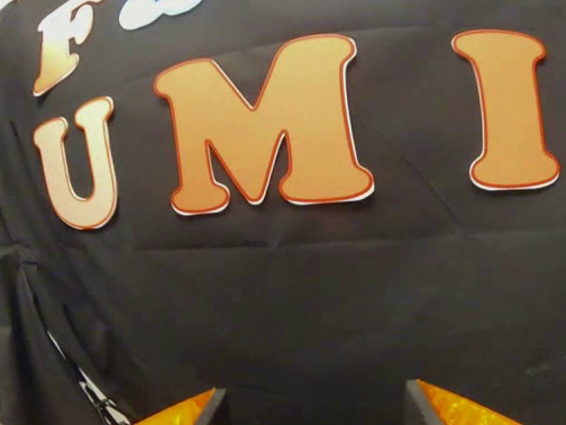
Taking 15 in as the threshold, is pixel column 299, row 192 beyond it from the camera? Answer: Yes.
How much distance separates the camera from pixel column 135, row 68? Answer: 26.8 in.
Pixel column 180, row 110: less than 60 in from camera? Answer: Yes.
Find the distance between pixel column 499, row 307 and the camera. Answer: 21.2 in.
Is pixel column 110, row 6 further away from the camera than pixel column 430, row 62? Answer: Yes.
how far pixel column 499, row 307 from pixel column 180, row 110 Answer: 28.6 in.
